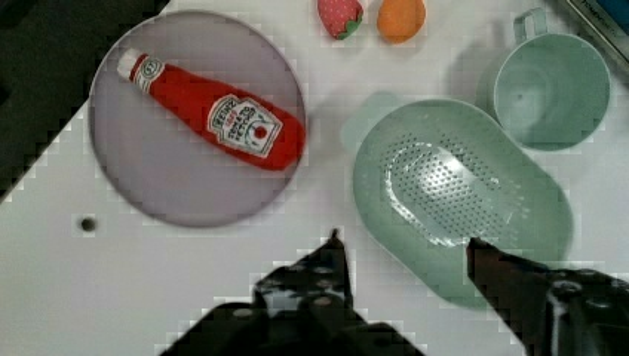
Locate the strainer with one point. Not visible? Then just say 'none'.
=> <460, 186>
What's the distance from my viewpoint to point <175, 235>, in centimeters?
=> 56 cm
Say how far point <334, 218> is from point <413, 301>. In centimeters, please.
=> 14 cm
